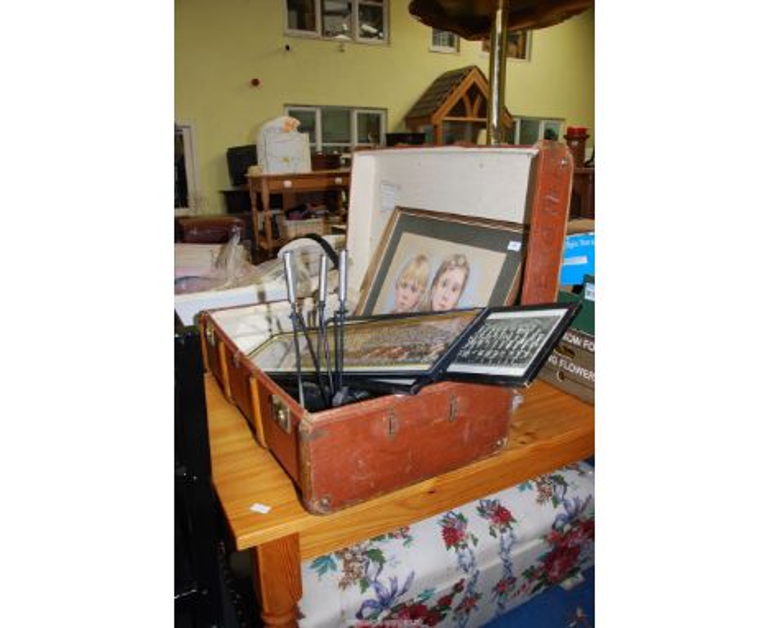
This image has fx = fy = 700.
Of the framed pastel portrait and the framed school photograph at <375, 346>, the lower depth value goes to the framed school photograph.
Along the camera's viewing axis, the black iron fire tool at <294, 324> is 5 feet out.
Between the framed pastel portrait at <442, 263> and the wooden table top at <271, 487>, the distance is 3 feet.
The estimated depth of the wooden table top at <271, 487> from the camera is 5 feet.
